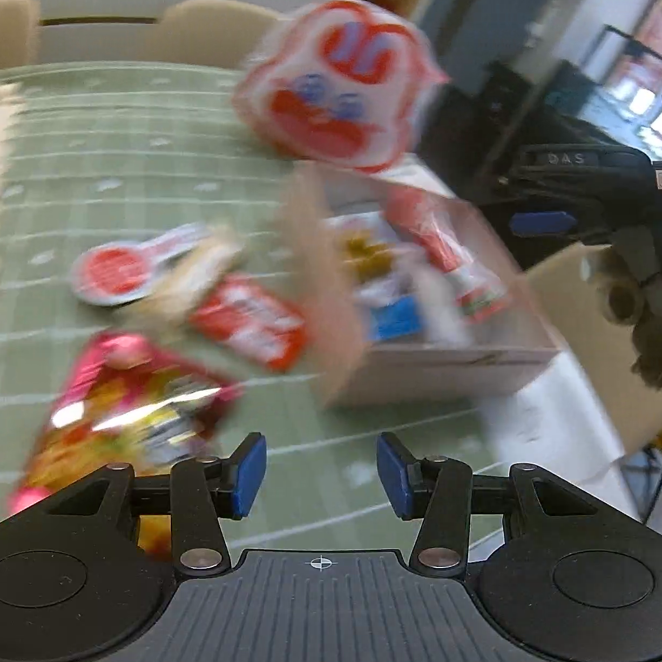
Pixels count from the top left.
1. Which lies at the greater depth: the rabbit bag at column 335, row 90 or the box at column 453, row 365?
The rabbit bag.
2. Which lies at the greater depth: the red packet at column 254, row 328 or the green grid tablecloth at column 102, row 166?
The green grid tablecloth.
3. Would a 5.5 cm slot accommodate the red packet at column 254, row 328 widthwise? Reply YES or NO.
NO.
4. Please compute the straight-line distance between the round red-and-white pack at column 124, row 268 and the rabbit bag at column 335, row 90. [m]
0.295 m.
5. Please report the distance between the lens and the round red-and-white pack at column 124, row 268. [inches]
10.1 in.
